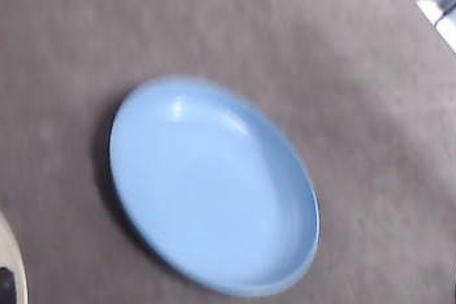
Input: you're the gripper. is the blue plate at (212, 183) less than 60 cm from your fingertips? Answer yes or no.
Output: Yes
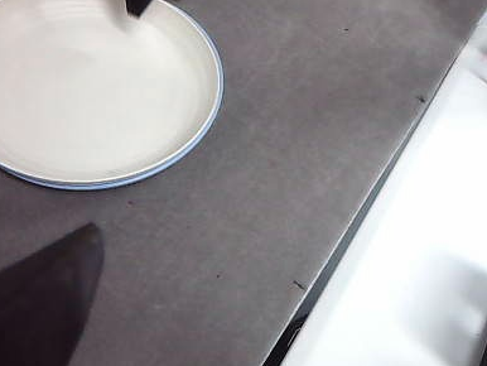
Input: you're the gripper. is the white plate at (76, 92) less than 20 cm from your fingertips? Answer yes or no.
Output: No
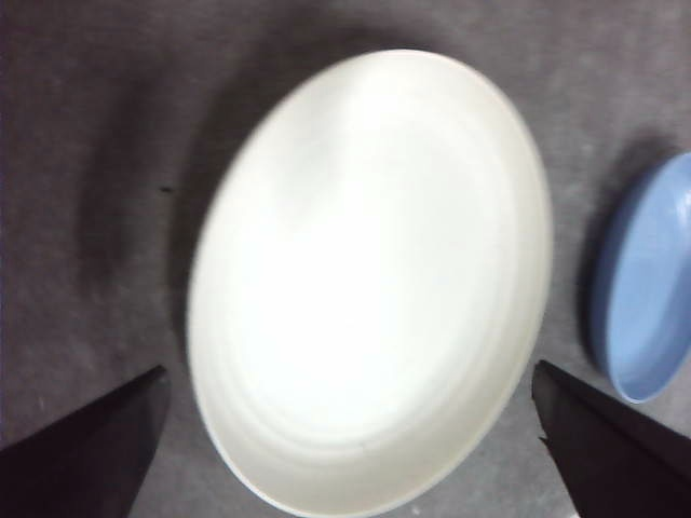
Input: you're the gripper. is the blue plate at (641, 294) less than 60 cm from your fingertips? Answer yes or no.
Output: Yes
